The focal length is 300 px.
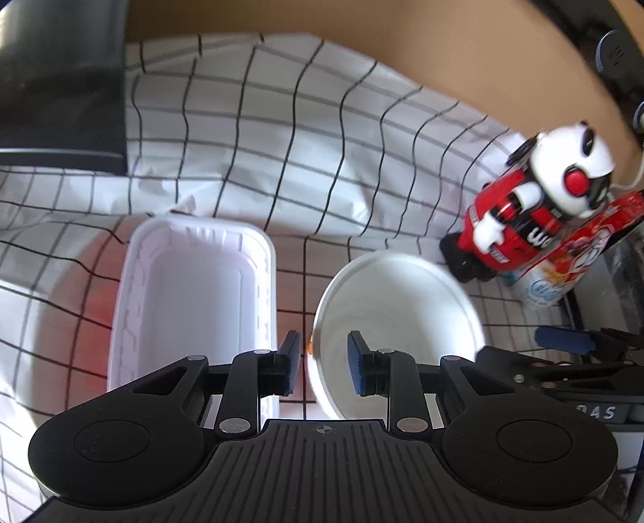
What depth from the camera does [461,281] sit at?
1.154ft

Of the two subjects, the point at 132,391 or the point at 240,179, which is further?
the point at 240,179

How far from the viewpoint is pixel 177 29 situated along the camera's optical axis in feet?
0.560

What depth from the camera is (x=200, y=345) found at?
217mm

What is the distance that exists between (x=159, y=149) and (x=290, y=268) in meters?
0.169

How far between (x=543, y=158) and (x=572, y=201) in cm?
5.0

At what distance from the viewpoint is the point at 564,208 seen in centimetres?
22.1

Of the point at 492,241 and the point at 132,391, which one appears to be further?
the point at 492,241

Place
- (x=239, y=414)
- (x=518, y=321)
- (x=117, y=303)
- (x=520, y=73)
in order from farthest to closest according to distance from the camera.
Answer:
(x=518, y=321), (x=520, y=73), (x=117, y=303), (x=239, y=414)

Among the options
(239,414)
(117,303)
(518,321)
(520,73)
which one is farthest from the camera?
(518,321)

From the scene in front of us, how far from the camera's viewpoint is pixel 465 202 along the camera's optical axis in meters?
0.360

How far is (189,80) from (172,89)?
0.052 feet

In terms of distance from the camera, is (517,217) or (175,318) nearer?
(175,318)

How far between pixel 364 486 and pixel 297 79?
27.9cm

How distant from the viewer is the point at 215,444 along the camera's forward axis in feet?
0.177

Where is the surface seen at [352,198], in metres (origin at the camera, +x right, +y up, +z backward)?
(0.028, 0.061, -0.281)

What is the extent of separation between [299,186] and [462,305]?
0.586 feet

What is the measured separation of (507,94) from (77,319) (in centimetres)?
44.4

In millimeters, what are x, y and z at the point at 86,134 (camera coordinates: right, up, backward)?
(-154, 83, -135)

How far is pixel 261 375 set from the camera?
0.091 metres

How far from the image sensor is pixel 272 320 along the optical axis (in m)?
0.211

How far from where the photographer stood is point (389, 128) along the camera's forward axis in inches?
11.35

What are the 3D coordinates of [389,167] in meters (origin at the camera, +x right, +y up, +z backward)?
(0.067, 0.096, -0.289)
